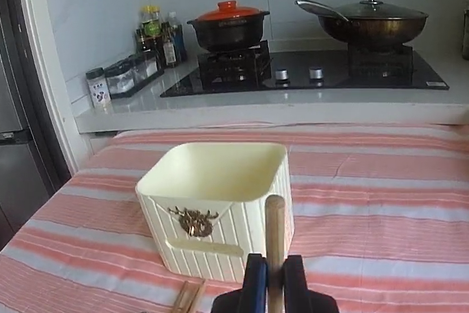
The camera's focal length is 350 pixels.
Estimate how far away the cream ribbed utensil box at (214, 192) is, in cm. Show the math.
Actual size ≈ 17.9 cm
Edge pixels: (214, 142), (214, 279)
Size in pixels = 279 − 142 = 137 px
Distance from the camera = focal length × actual size ÷ size in pixels = 350 × 17.9 ÷ 137 = 45.7 cm
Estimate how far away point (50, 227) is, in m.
0.526
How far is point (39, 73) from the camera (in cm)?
74.8
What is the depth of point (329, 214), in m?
0.496
